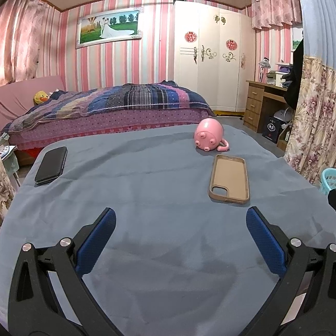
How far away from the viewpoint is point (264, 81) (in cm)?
201.2

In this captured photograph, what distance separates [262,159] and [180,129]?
0.906ft

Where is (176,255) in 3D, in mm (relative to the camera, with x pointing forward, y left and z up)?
(183, -9, -112)

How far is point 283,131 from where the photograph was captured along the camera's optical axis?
1552 millimetres

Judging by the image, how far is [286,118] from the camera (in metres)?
1.577

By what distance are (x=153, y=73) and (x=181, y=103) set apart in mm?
2060

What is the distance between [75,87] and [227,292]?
3.589 meters

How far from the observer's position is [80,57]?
2.233 metres

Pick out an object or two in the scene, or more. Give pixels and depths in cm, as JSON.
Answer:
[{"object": "tan phone case", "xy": [229, 181], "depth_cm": 30.3}, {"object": "pink pig mug", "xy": [209, 134], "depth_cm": 39.2}, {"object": "blue-draped table", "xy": [154, 206], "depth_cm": 25.6}, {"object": "black phone", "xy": [50, 165], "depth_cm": 33.5}]

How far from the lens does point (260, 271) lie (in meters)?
0.147

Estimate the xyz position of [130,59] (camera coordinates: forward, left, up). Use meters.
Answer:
(2.489, 0.769, 2.069)

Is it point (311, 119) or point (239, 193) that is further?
point (311, 119)

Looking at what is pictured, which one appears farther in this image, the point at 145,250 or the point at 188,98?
the point at 188,98

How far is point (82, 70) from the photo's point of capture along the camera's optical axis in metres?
2.403

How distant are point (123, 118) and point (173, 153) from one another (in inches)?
37.25

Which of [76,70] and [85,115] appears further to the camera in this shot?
[76,70]

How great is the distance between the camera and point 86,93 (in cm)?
207.7

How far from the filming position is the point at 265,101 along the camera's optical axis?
1.755m
